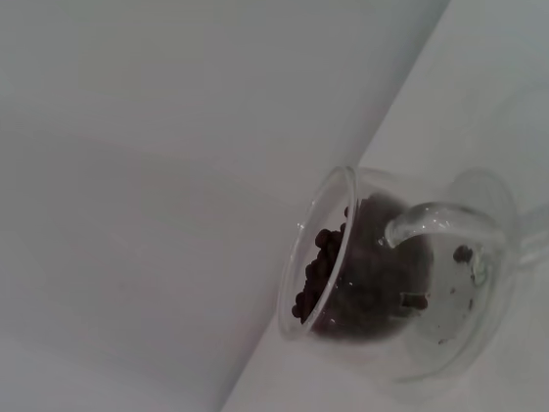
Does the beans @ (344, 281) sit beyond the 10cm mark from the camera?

Yes

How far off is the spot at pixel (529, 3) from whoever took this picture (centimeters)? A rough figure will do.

Approx. 32cm

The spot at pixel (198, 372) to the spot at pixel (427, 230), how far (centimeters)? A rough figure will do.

Approx. 47cm

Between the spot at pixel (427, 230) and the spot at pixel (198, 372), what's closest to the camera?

The spot at pixel (427, 230)

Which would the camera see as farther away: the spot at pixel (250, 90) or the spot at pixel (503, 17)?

The spot at pixel (250, 90)

